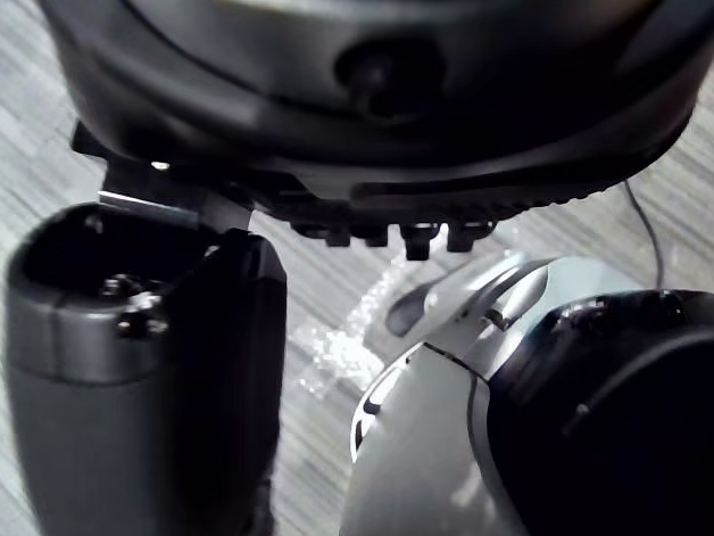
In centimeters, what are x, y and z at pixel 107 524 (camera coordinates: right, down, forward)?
(-3.7, 3.8, 5.0)

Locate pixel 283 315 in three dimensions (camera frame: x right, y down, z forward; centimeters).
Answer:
(-1.6, 1.0, 7.4)

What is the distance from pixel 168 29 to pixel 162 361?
41mm

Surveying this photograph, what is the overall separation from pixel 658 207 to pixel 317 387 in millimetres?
666

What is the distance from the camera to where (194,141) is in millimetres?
52

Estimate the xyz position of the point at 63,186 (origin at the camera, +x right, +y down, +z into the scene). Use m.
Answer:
(-0.577, -0.160, 0.684)

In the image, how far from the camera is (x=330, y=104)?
0.046 metres

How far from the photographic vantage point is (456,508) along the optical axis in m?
0.092

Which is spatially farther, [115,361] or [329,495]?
[329,495]

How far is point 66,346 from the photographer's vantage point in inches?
1.73

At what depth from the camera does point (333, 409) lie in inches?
25.05

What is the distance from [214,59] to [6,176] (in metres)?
0.956

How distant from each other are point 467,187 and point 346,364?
595mm

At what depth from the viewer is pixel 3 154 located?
68.4cm

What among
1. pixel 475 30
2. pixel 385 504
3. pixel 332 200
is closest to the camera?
pixel 475 30

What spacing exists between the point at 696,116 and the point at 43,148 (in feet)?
3.861

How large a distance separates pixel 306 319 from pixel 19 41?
2.525 ft

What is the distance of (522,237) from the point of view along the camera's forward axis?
1.898 feet

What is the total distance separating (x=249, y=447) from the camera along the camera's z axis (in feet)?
0.206

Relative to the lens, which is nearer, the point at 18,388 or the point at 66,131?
the point at 18,388

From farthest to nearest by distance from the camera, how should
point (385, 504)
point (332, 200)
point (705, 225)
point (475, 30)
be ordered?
1. point (705, 225)
2. point (385, 504)
3. point (332, 200)
4. point (475, 30)

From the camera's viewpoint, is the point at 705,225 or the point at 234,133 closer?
the point at 234,133

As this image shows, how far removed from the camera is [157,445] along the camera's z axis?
0.156ft
